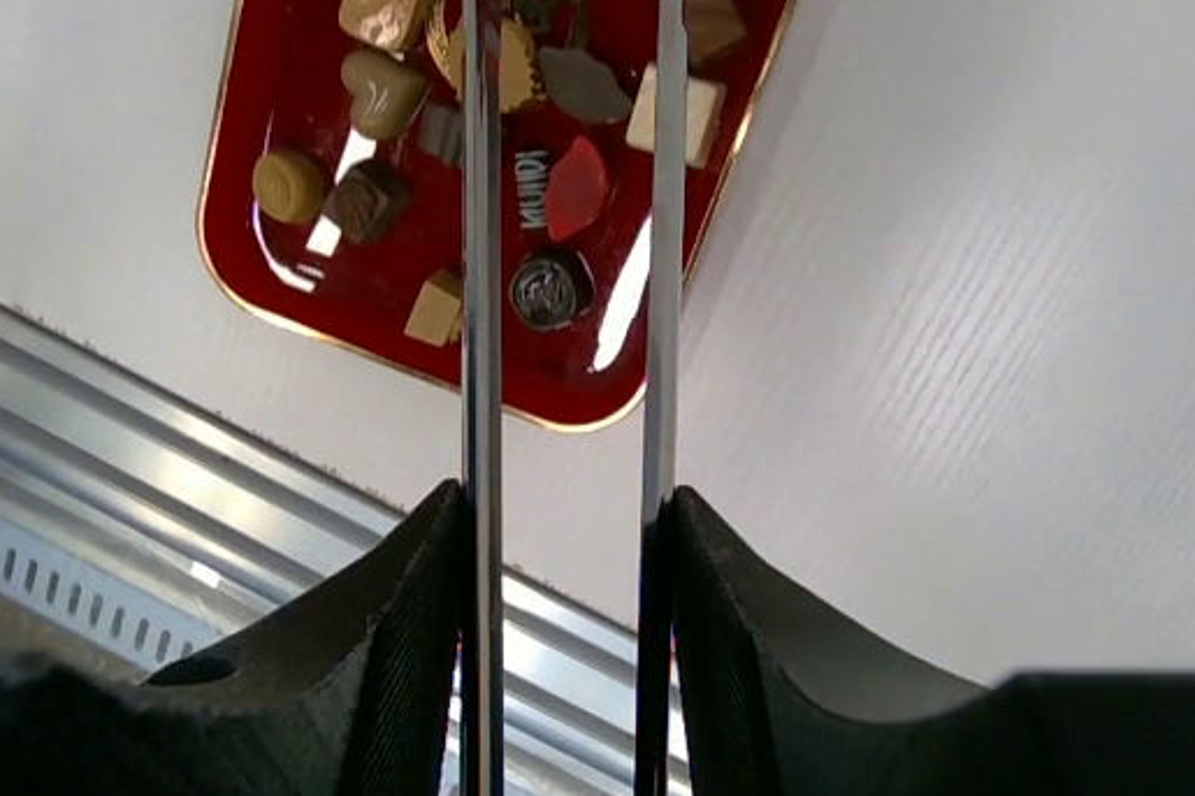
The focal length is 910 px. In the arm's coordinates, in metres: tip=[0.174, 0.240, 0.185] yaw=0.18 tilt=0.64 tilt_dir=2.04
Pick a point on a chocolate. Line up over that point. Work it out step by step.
Chocolate: pixel (551, 288)
Spot straight below the gripper: (679, 316)
Offset right in the picture ≈ -0.041 m
Offset up in the picture ≈ 0.010 m
Picture right, in the arm's axes = (cos(yaw), sin(yaw)) = (cos(0.18), sin(0.18)) = (0.984, 0.179)
Picture up, in the arm's axes = (-sin(yaw), cos(yaw)) = (-0.179, 0.984)
Move = offset right · picture right + offset up · picture up = -0.041 · (0.984, 0.179) + 0.010 · (-0.179, 0.984) = (-0.042, 0.003) m
Goal = tip + move = (0.174, 0.240) + (-0.042, 0.003) = (0.132, 0.243) m
Length of the move = √((-0.042)² + 0.003²) = 0.042 m
Lined up before the move (within 0.02 m)? 0.042 ≥ 0.02, so no
